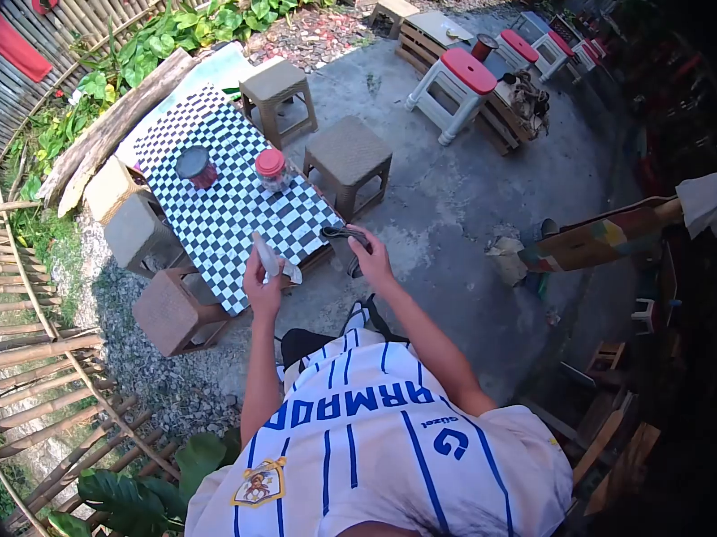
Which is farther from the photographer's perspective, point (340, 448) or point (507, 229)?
point (507, 229)

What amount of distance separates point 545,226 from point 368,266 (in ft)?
5.049

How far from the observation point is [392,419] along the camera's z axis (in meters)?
0.283

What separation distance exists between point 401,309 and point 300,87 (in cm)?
122.1

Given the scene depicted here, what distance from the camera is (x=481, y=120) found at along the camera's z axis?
1.631 m

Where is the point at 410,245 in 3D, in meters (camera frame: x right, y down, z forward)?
(0.305, -0.133, 1.580)

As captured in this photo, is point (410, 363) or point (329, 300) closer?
point (410, 363)

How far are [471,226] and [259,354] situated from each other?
157.1 centimetres

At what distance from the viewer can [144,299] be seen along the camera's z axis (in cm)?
90.1

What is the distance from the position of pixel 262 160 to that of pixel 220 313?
2.149ft

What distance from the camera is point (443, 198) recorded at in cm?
165.0

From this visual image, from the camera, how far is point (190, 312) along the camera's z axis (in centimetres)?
92.0

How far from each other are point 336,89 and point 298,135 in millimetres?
477

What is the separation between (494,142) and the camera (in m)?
1.710

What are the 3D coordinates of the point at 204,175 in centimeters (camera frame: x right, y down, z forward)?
(-68.8, -42.3, 105.4)

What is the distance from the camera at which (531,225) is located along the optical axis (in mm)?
1778

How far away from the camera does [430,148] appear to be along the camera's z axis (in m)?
1.664

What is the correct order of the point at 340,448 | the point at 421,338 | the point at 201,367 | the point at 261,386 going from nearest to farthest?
the point at 340,448 → the point at 261,386 → the point at 421,338 → the point at 201,367

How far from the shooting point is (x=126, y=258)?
895 millimetres

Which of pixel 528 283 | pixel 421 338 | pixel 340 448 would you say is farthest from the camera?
pixel 528 283

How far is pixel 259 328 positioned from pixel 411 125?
167.9 centimetres

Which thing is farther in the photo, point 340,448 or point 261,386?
point 261,386

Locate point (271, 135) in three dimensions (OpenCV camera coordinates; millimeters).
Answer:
(-434, -683, 1244)
